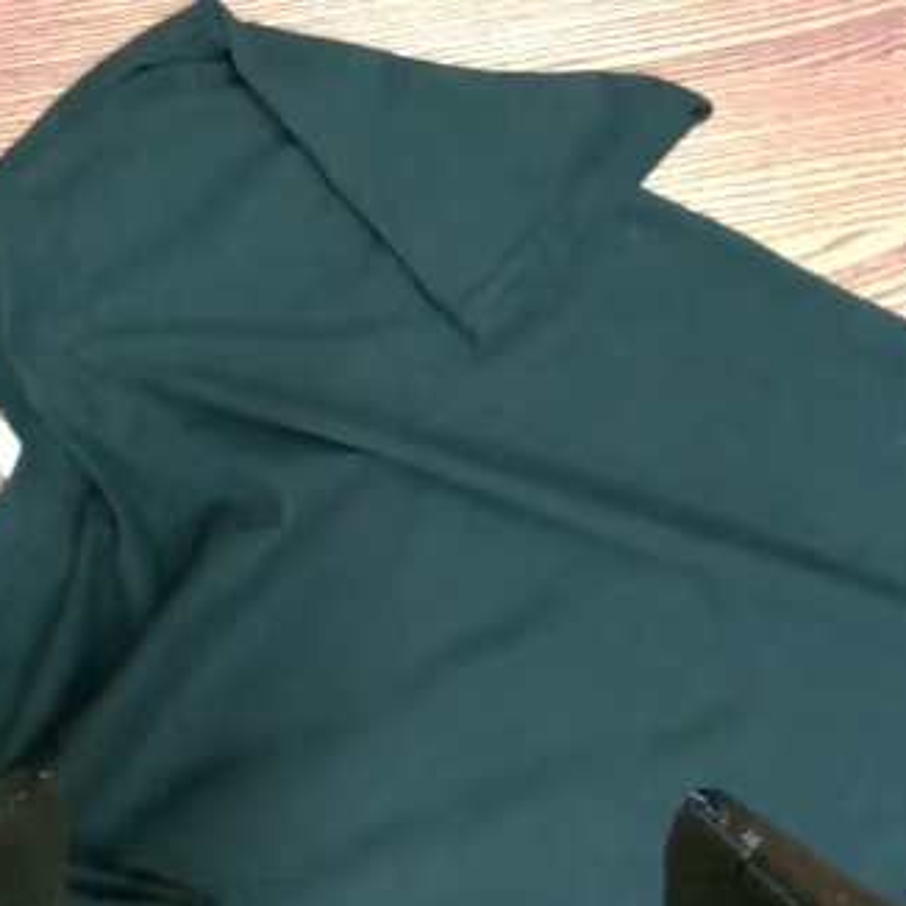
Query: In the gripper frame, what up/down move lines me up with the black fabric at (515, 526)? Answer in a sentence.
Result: For the arm to point straight at the black fabric at (515, 526), its up/down shift in the gripper's frame is 11.2 cm down.
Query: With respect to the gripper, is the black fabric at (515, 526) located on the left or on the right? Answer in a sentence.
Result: The black fabric is positioned to the gripper's right.
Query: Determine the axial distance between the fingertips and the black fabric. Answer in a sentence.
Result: Along the tool axis, the black fabric sits beyond the tool tip by 28.2 cm.
